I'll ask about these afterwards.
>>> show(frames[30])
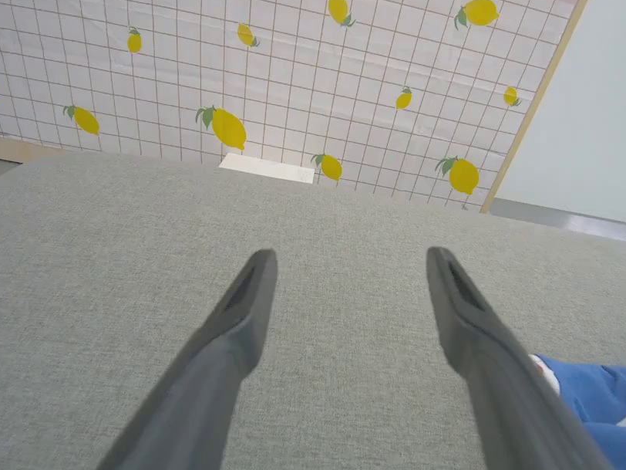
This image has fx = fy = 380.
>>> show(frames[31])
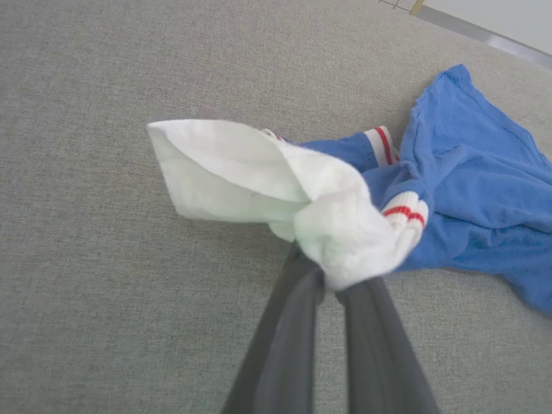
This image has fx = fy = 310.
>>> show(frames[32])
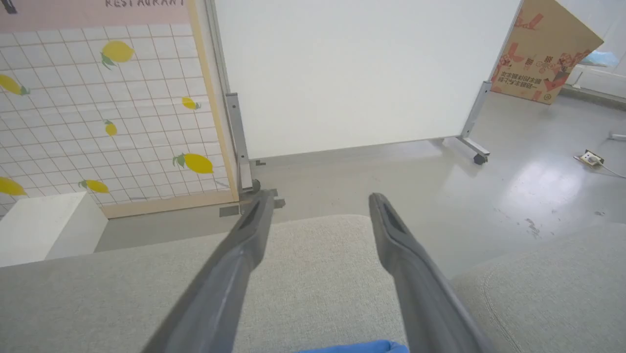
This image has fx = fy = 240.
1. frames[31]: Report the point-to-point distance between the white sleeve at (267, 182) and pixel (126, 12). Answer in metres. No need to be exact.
About 0.24 m, straight-line.
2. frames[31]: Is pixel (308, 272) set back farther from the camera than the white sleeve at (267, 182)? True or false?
false
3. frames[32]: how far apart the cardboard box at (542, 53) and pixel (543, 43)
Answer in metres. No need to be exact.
0.07 m
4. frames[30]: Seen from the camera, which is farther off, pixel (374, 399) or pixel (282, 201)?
Pixel (282, 201) is deeper.
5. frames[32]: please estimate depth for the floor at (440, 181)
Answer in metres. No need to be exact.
1.06 m, roughly.
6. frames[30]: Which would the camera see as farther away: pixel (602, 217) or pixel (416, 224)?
pixel (602, 217)
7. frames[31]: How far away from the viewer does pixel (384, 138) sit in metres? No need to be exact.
That's 0.22 m.
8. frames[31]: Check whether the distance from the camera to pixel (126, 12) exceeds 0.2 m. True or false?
true
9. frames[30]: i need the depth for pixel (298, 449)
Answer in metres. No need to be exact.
I'd estimate 0.19 m.
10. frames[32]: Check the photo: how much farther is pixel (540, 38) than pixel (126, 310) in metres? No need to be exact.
I'd say 1.27 m.
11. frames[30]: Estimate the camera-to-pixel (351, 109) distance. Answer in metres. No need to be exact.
It's about 0.87 m away.
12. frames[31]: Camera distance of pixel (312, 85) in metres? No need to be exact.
I'd say 0.25 m.
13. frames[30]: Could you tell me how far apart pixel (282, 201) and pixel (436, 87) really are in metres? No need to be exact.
About 0.61 m apart.
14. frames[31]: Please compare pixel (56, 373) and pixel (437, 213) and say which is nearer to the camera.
I'd say pixel (56, 373).
